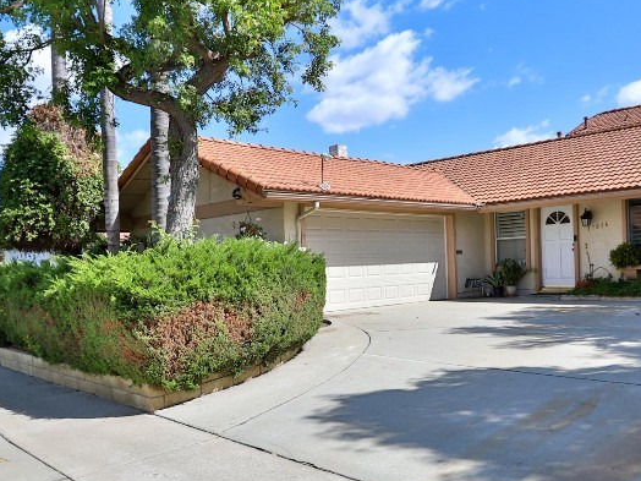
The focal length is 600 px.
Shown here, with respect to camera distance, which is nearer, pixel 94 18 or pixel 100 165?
pixel 94 18

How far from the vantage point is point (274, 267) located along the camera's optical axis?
7991 mm

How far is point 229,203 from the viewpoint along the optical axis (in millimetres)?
13772

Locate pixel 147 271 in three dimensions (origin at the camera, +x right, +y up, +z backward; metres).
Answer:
(-1.92, -0.35, -6.55)

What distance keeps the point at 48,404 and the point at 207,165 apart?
24.5ft

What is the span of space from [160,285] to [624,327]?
7270 millimetres

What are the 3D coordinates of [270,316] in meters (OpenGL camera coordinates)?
(-0.65, -0.99, -7.67)

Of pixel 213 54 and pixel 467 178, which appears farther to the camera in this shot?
pixel 467 178

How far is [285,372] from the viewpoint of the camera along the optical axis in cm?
776

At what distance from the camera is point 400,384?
6.58 metres

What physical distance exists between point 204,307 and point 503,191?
12.5m

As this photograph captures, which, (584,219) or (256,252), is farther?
(584,219)

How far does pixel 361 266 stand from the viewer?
46.9ft

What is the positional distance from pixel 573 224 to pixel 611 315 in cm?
543

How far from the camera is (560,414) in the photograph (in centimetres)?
518

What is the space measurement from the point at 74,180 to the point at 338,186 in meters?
6.60

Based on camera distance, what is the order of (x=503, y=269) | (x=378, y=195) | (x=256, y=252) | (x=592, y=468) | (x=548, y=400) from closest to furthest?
(x=592, y=468) < (x=548, y=400) < (x=256, y=252) < (x=378, y=195) < (x=503, y=269)

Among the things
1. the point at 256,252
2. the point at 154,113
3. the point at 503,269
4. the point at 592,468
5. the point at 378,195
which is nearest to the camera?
the point at 592,468

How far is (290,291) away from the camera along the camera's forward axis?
8.21 m

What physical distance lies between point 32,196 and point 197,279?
957cm

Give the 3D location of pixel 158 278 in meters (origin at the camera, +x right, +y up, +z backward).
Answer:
(-1.78, -0.43, -6.51)

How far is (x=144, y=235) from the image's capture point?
1459 cm

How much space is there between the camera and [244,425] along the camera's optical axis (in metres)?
5.80
